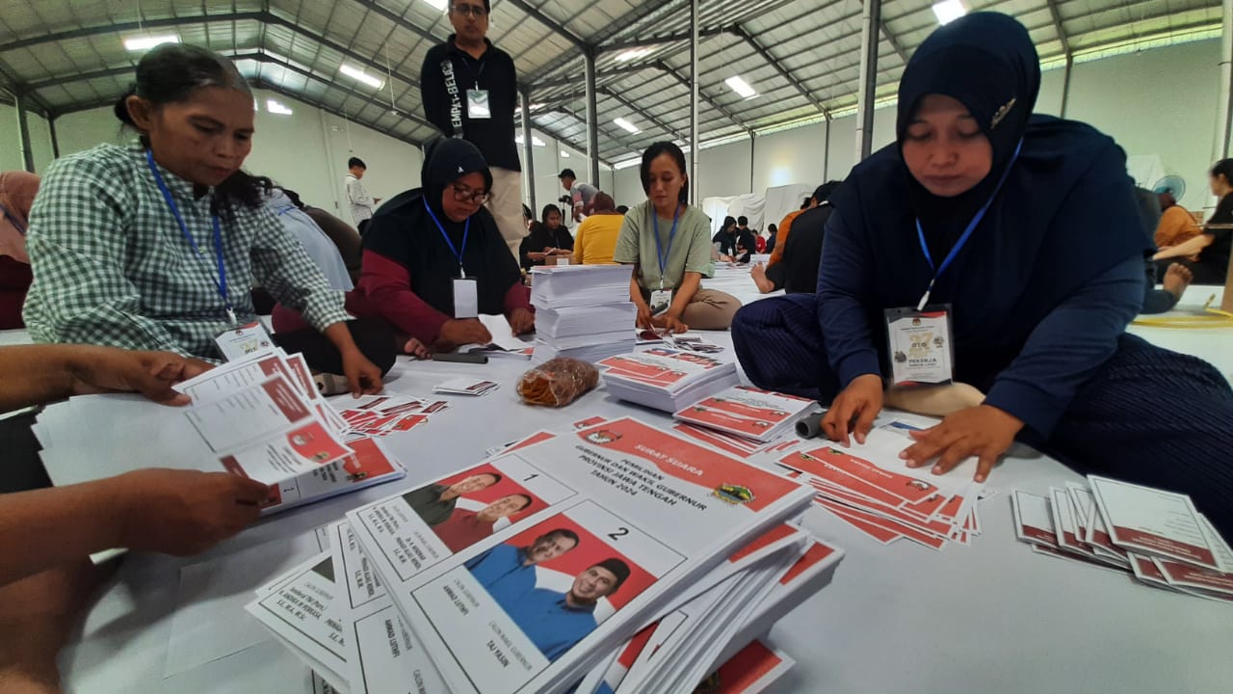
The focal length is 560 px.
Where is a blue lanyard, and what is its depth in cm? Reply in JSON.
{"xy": [189, 236], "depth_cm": 99.0}
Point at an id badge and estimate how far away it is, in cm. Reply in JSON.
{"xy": [920, 346], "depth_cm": 98.6}
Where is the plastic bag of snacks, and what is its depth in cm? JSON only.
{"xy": [558, 382], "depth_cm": 114.1}
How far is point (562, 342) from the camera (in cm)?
132.8
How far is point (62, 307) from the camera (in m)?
0.846
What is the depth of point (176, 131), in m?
0.928
